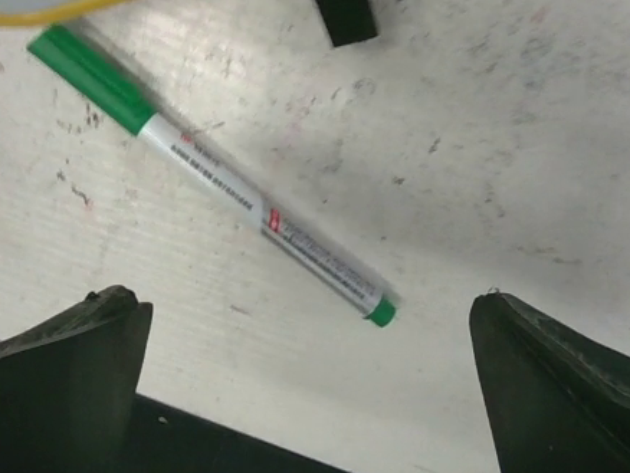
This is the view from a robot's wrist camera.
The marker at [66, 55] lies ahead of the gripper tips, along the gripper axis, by 8 cm.
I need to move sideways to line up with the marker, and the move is 7 cm left.
